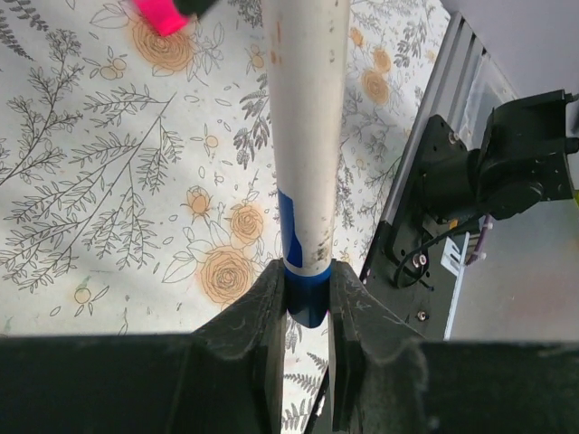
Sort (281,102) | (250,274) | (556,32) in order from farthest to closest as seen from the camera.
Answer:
(556,32) → (250,274) → (281,102)

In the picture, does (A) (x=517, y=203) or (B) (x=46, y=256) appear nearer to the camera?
(B) (x=46, y=256)

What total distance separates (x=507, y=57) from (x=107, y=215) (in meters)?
0.608

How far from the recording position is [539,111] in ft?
0.985

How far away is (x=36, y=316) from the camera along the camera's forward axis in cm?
21.2

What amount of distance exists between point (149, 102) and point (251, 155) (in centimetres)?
7.9

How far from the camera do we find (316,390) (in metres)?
0.294

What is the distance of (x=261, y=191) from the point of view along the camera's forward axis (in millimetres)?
304

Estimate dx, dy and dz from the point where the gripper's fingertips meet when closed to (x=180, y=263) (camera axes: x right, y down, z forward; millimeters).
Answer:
(-80, 10, 110)

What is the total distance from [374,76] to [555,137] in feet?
0.635

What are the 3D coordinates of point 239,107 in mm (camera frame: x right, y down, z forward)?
(-39, -86, 308)

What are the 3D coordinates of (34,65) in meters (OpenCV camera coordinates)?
(-0.148, -0.088, 0.237)

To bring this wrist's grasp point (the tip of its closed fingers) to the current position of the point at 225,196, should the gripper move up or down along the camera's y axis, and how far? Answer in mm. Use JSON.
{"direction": "up", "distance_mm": 35}

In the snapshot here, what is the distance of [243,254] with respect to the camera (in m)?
0.285

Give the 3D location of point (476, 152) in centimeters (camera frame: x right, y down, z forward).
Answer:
(17.8, -6.1, 35.7)

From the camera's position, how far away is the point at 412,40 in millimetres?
468

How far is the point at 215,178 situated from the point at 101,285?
10.2cm

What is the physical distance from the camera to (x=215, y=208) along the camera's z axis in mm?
281

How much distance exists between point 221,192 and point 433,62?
1.170ft

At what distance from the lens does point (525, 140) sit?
29.4 cm

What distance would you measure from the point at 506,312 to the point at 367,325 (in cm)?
46.2

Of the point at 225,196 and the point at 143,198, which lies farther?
the point at 225,196

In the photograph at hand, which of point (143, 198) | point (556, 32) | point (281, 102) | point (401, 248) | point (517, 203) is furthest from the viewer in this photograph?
point (556, 32)

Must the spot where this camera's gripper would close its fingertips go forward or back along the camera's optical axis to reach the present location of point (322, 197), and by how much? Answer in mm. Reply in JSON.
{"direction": "back", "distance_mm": 56}

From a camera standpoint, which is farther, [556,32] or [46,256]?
[556,32]

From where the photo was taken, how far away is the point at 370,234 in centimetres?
36.0

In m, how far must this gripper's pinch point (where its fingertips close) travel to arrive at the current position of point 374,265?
0.215
